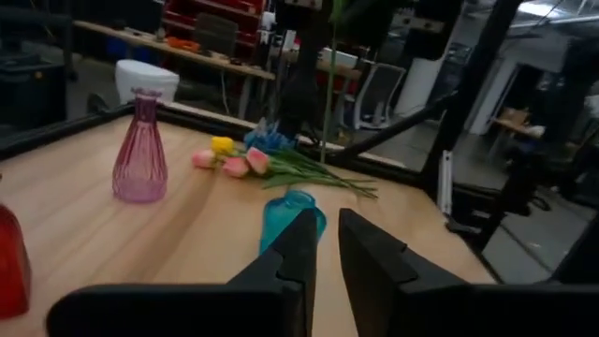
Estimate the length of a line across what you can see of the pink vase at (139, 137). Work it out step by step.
True size ≈ 14.4 cm
Opposite edges: (139, 89), (139, 201)
Apparent size = 201 − 89 = 112 px
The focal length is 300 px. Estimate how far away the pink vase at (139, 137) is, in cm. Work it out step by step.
Depth = focal length × true size / apparent size = 300 × 14.4 / 112 = 38.6 cm
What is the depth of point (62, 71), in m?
2.142
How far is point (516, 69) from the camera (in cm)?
469.9
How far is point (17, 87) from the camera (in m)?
1.825
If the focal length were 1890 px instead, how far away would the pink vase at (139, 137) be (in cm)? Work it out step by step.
Depth = focal length × true size / apparent size = 1890 × 14.4 / 112 = 243.0 cm
